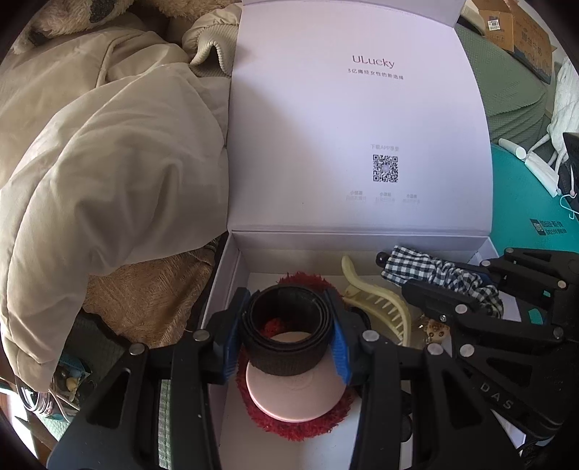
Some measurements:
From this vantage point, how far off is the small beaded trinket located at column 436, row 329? The camera is 4.7in from the small beaded trinket located at column 436, row 329.
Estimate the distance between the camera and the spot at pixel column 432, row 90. Its depth is about 4.9in.
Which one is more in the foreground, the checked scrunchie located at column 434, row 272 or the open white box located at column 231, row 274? The nearer one is the checked scrunchie.
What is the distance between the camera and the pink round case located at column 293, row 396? Roughly 3.3in from the viewpoint.
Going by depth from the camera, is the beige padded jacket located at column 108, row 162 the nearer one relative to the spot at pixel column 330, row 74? yes
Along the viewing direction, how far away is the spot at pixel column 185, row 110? Maybe 4.0in.
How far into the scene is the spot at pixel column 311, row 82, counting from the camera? That's 5.4in.
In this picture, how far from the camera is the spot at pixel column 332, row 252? I'd say 6.6in.
